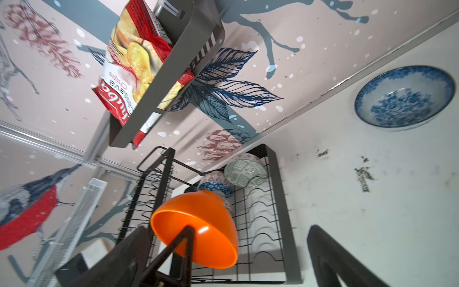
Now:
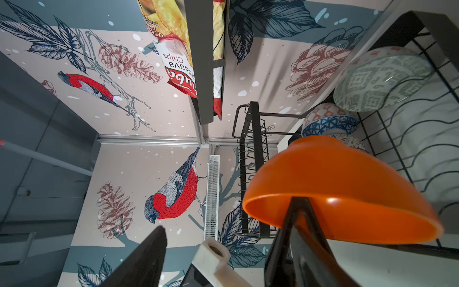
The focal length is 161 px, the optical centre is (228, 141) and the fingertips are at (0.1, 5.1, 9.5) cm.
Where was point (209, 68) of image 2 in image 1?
[150, 110]
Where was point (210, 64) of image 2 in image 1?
[152, 108]
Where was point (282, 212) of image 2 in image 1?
[174, 234]
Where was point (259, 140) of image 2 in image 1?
[165, 182]
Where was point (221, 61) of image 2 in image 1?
[162, 111]
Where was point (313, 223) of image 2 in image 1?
[189, 248]
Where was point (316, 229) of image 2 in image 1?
[189, 253]
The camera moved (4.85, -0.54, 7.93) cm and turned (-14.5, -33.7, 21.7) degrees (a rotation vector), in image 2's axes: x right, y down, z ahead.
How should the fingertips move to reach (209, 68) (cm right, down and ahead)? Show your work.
In image 1: (150, 110)
Lens distortion: small
Corrected for the turn = (150, 110) rotated by (14.5, 33.7, -21.7) degrees = (234, 84)
Disparity in x = 234 - 209 = 25 px
Pixels from centre = 234 - 228 = 6 px
Depth = (focal length * move right - pixels from centre * move ahead) / disparity = (161 * 4.85 - 6 * 7.93) / 25 = (780.85 - 47.58) / 25 = 733.27 / 25 = 29.3 cm
Right of the camera ≈ -3.5 cm
Down from the camera ≈ -12.4 cm
Offset = (right, down, depth) - fingertips = (-3.5, -12.4, 29.3) - (0.1, 5.1, 9.5) = (-3.6, -17.5, 19.8) cm
Is that point where the fingertips would close? no
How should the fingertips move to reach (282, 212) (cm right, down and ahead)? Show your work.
In image 1: (174, 234)
Lens distortion: small, but non-square pixels can throw off triangulation
Depth ≈ 17.1 cm
Right of the camera ≈ 5.8 cm
Down from the camera ≈ 7.0 cm
Offset = (right, down, depth) - fingertips = (5.8, 7.0, 17.1) - (0.1, 5.1, 9.5) = (5.7, 1.9, 7.6) cm
Is that point where the fingertips would close? no
